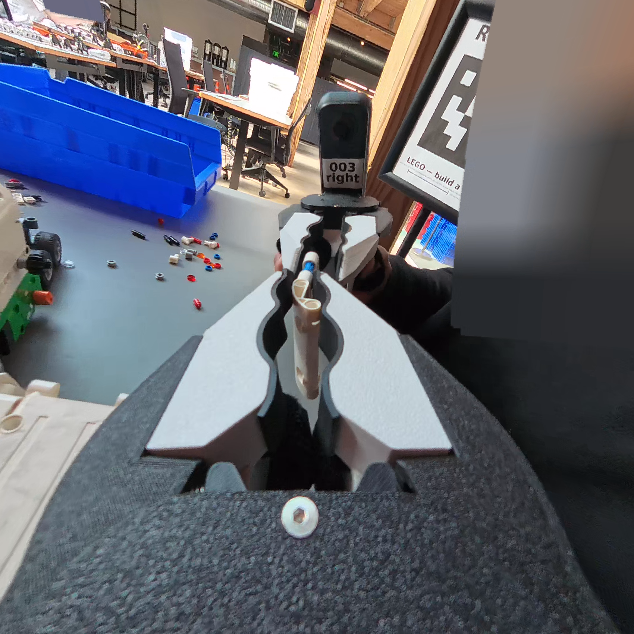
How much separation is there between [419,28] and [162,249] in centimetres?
70.5

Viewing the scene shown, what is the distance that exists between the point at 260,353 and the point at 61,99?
2.210 feet

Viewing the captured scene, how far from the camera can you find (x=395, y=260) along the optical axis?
0.346m

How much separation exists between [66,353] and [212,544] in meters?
0.219

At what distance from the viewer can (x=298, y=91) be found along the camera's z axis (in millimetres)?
4243

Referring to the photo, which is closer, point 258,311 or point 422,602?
point 422,602

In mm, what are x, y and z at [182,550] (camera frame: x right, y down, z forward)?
(-21, 35, 46)

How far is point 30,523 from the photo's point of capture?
8.9cm

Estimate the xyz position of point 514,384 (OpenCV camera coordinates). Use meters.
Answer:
(0.159, 0.054, 0.254)

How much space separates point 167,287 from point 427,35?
0.740 meters

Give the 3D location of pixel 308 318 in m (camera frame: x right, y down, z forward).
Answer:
(-0.004, 0.000, 0.125)

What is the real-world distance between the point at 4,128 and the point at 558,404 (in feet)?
2.045

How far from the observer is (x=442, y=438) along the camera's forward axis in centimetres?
6.8

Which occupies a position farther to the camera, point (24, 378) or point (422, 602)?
point (24, 378)

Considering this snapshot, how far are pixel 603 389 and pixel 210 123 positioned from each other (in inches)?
136.76

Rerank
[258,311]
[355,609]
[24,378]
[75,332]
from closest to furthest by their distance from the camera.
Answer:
1. [355,609]
2. [258,311]
3. [24,378]
4. [75,332]

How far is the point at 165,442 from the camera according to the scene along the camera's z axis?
0.212ft

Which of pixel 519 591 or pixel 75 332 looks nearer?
pixel 519 591

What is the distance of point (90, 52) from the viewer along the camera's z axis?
8.942 ft

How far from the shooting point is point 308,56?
4.055 metres

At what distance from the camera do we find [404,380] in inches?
3.23

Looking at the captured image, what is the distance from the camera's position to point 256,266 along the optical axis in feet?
1.268

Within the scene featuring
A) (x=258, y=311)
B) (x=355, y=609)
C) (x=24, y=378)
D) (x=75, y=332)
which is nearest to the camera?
(x=355, y=609)
